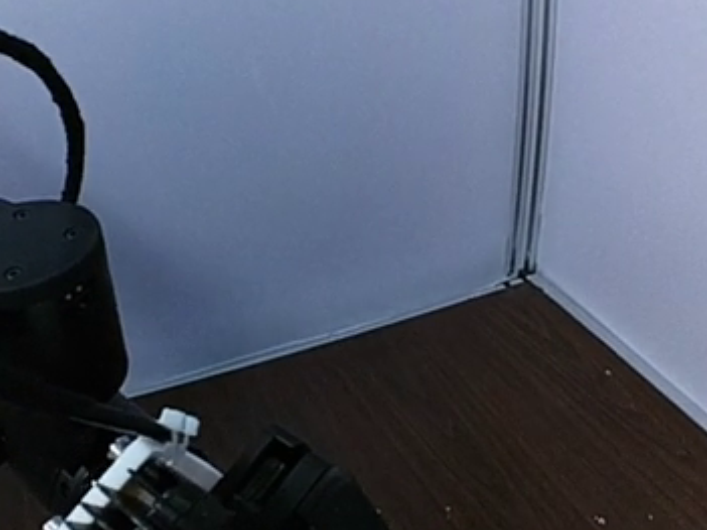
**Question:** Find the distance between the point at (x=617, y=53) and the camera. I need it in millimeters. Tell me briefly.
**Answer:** Estimated at 689 millimetres.

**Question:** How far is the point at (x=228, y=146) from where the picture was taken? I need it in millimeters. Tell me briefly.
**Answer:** Roughly 699 millimetres from the viewpoint.

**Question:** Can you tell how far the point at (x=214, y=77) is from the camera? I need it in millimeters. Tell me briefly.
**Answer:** About 658 millimetres from the camera.

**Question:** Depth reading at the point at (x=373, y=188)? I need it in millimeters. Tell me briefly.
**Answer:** About 801 millimetres from the camera.

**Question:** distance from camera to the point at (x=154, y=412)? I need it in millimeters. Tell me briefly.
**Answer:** Close to 707 millimetres.

